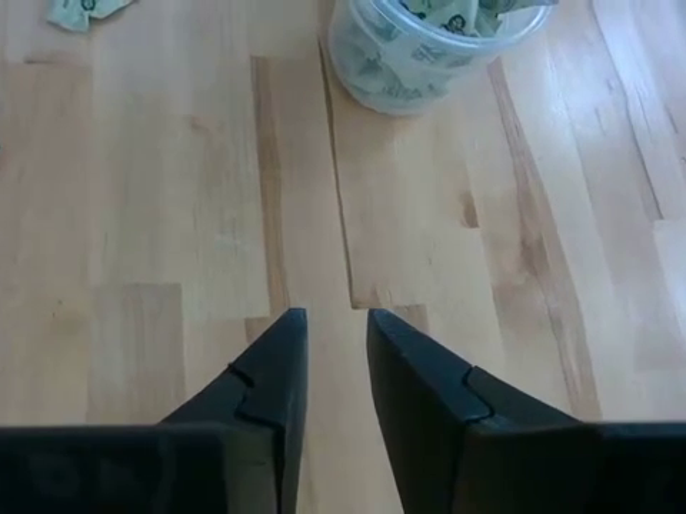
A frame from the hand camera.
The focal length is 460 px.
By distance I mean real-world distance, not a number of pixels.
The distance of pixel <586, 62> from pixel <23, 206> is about 38.0 centimetres.
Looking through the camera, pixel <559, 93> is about 33.8 centimetres away.
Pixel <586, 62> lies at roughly 35.4 centimetres from the camera.
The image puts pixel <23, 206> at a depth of 21.1 centimetres.
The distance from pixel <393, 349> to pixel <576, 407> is 23.7 centimetres.
